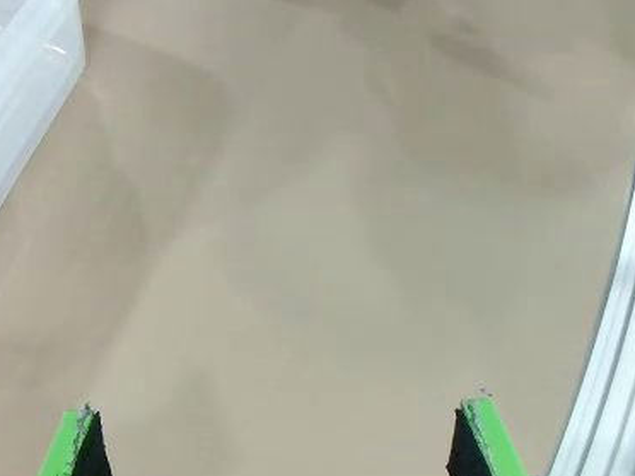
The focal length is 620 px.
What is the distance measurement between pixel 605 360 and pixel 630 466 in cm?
10.3

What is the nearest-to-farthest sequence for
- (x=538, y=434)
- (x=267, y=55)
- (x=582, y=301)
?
(x=538, y=434)
(x=582, y=301)
(x=267, y=55)

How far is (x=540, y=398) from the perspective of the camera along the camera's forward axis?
355 mm

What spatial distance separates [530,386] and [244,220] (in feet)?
0.661

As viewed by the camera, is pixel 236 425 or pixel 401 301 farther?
pixel 401 301

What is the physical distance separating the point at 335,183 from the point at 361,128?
0.045 m

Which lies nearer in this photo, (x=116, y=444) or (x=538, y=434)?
(x=116, y=444)

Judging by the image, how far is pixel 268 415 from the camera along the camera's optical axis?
333mm

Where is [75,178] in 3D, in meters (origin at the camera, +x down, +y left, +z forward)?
(-0.040, 0.151, 0.369)

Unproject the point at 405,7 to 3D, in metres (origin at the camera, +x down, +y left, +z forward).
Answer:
(-0.176, -0.068, 0.447)

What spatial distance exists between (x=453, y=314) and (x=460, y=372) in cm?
3.5

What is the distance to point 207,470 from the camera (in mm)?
318

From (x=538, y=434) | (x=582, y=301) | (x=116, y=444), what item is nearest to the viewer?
(x=116, y=444)

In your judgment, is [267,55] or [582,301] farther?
[267,55]

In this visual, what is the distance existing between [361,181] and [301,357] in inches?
4.64

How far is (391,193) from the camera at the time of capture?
389 mm

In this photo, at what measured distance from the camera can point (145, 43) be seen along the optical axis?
0.410m

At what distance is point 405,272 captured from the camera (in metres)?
0.372

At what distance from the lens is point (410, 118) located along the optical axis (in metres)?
0.411

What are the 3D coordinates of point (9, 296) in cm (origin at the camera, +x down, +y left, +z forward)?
(3.2, 18.4, 33.8)

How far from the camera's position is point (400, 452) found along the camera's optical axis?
1.096 ft

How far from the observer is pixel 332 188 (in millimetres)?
386

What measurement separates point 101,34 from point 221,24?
86 millimetres
